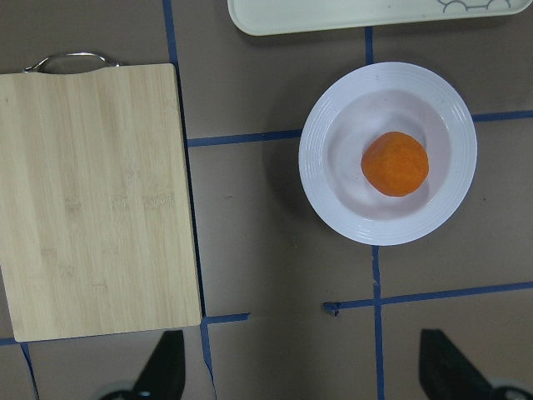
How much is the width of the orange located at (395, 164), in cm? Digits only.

7.3

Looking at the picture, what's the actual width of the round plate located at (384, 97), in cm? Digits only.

22.1

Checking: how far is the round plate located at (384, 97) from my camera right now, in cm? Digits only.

47.2

